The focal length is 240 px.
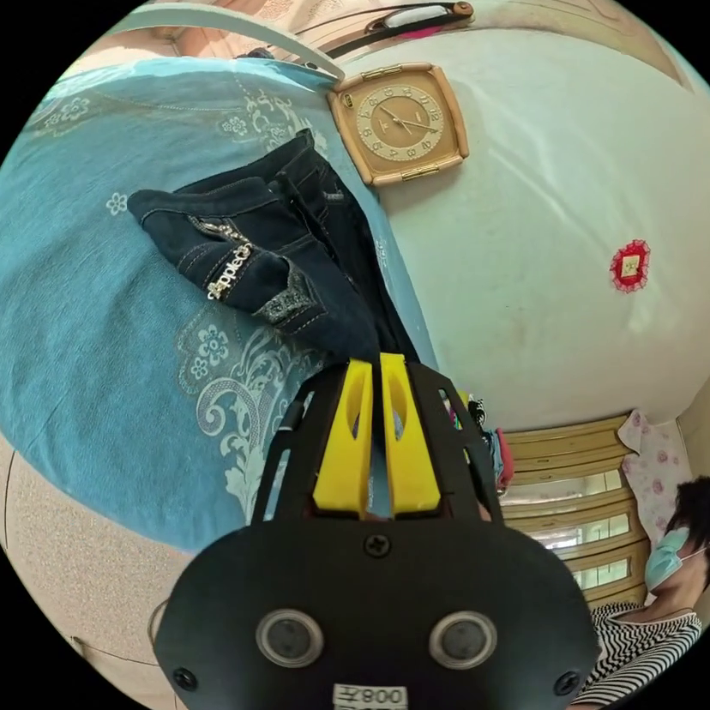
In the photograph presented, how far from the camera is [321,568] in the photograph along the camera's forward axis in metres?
0.04

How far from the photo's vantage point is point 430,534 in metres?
0.05

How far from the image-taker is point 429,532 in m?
0.05

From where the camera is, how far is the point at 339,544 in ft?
0.15

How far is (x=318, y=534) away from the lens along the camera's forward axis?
0.160ft

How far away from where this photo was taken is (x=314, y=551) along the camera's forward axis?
45 millimetres

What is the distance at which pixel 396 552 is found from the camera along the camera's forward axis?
0.04m
